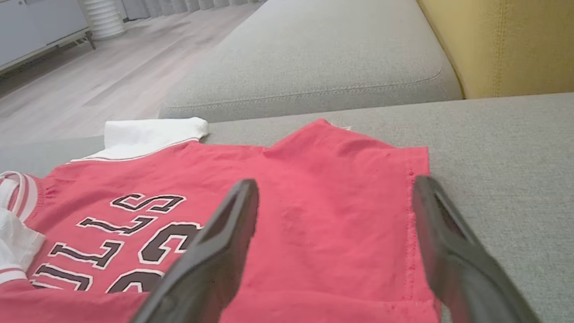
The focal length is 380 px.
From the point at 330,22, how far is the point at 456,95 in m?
0.39

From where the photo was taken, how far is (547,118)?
1.159 ft

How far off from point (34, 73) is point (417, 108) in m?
3.01

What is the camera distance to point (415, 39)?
2.395ft

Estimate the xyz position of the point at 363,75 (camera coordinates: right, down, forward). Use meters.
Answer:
(0.131, -0.147, 0.638)

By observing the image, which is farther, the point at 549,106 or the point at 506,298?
the point at 549,106

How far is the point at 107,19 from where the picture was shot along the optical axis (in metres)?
3.33

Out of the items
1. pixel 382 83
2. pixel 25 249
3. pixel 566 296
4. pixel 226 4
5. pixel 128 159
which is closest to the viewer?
pixel 566 296

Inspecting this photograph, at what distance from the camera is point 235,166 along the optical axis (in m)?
0.36

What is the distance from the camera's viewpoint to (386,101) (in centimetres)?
61.9

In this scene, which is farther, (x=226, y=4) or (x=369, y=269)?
(x=226, y=4)

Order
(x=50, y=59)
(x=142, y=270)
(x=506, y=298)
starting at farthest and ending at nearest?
1. (x=50, y=59)
2. (x=142, y=270)
3. (x=506, y=298)

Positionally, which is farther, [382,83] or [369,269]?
[382,83]

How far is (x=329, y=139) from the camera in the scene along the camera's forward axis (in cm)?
31.8

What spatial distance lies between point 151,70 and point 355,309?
2287 mm

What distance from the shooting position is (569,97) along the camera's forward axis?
396 mm

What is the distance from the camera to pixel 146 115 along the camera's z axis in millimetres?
1652

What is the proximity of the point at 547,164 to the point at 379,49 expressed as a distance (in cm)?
45.6

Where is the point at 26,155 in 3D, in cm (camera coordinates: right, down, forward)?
(-36.6, -0.9, 57.3)

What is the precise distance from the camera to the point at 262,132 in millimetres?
454

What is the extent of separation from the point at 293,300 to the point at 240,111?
496 millimetres

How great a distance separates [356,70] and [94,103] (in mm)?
1664

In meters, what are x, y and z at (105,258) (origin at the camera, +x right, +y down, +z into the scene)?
(-0.137, 0.074, 0.306)
